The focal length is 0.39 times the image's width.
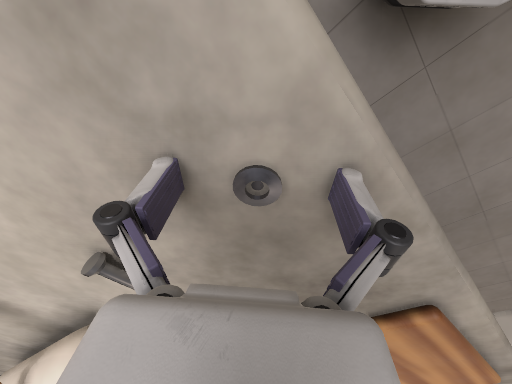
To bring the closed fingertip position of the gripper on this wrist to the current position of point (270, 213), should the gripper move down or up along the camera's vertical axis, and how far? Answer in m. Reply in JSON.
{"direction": "down", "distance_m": 0.024}

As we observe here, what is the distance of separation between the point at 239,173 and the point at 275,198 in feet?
0.10

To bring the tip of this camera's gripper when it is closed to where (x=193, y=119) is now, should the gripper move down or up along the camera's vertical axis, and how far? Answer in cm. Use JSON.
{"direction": "up", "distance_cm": 3.0}

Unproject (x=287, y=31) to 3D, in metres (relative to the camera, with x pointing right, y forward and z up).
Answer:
(0.013, 0.088, 0.066)

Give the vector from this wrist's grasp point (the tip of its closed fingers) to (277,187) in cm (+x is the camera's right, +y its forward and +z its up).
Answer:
(1.3, -0.1, -0.6)

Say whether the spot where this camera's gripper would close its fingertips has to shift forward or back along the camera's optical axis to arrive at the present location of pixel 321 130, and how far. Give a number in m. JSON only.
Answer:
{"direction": "back", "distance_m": 0.023}

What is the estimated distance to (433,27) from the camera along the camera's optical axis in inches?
25.91

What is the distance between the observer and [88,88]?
0.350ft

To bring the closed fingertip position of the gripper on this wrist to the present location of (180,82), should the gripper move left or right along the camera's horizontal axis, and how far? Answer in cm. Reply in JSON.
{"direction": "left", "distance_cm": 3.6}

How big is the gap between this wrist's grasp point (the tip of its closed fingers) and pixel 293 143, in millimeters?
32

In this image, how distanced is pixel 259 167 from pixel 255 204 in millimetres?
30

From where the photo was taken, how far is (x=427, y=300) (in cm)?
22.6

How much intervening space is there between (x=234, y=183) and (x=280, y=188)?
0.096 feet

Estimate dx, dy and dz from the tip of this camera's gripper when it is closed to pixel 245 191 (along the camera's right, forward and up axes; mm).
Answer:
(-7, 3, -8)

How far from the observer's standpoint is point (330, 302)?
6.7 centimetres

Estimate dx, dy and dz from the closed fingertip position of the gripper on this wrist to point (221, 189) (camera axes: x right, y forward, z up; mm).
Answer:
(-23, 8, -7)

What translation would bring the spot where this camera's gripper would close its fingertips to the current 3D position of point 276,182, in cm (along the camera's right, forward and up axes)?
(1.2, -0.3, -0.3)

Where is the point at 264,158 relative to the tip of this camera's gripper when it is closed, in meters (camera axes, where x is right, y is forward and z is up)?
(0.005, -0.010, 0.011)

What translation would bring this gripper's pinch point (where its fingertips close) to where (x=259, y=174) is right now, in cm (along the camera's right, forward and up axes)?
(0.2, -0.7, 0.2)

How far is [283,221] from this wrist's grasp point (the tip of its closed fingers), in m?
0.04
